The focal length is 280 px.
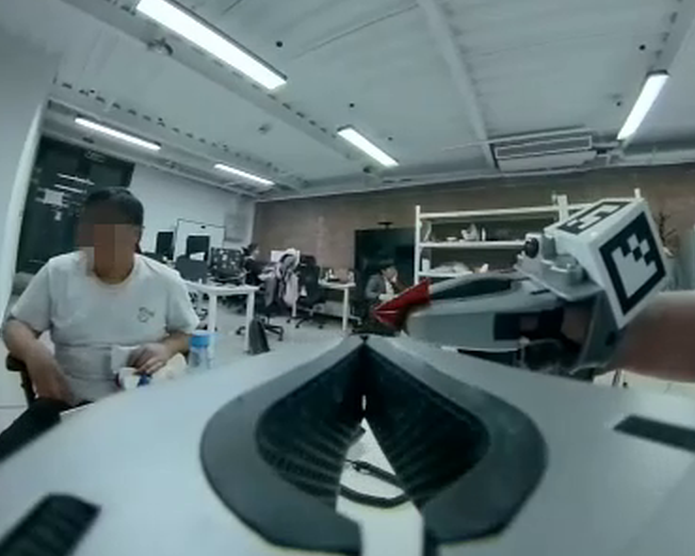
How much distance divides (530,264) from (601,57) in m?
3.014

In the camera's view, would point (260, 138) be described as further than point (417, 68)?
Yes

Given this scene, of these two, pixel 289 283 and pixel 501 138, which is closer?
pixel 501 138

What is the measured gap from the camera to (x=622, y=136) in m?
2.028

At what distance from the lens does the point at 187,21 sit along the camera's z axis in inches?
44.99

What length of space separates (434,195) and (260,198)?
11.308 feet

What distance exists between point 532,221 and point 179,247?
5727 millimetres

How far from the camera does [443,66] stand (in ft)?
6.544

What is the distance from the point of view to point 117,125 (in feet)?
9.892

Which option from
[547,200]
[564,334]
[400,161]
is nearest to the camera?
[564,334]

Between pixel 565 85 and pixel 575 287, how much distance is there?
326.9cm

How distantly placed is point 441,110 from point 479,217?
1.759 meters

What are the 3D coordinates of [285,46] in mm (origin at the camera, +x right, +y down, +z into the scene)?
(-572, -1931, 1860)

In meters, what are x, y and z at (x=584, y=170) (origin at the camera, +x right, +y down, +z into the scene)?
(3.464, -1.350, 3.137)

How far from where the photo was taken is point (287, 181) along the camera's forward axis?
5.093 metres

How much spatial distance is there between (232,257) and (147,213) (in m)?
2.668

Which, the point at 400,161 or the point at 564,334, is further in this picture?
the point at 400,161

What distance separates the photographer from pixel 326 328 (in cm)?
485.9

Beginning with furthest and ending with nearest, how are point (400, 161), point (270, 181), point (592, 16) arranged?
point (270, 181), point (400, 161), point (592, 16)

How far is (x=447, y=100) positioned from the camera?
100.94 inches

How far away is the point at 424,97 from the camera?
2532 mm

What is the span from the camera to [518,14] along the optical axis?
124.5cm

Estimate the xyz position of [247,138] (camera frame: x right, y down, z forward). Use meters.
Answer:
(-1.581, -2.072, 3.871)
